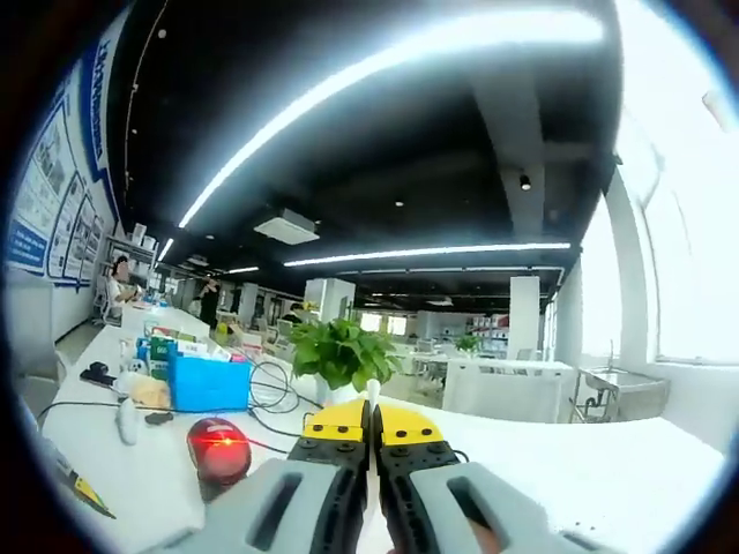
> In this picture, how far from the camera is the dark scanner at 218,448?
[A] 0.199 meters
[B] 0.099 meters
[A]
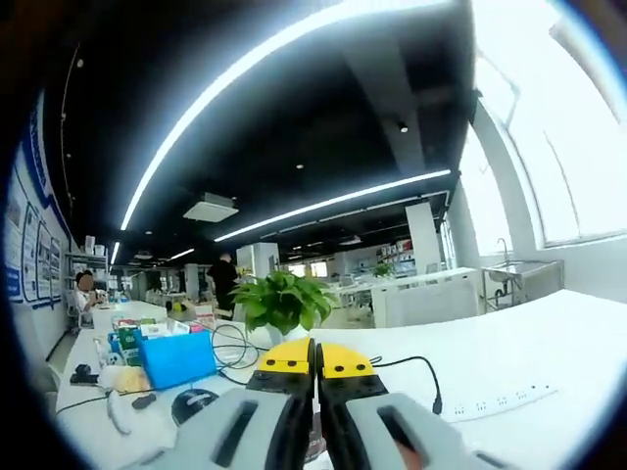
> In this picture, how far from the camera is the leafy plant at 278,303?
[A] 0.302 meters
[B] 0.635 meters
[B]
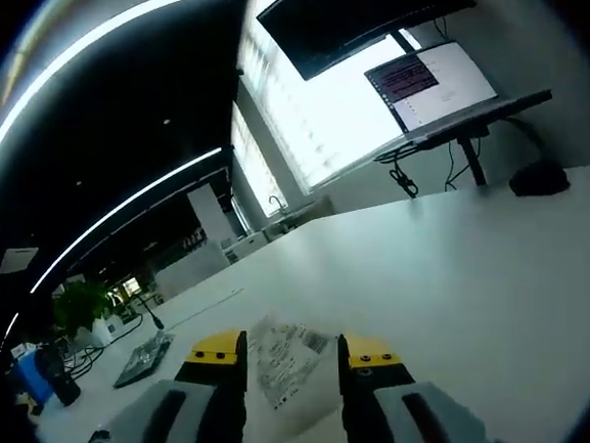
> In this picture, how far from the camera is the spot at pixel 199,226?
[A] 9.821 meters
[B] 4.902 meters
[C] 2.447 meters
[B]
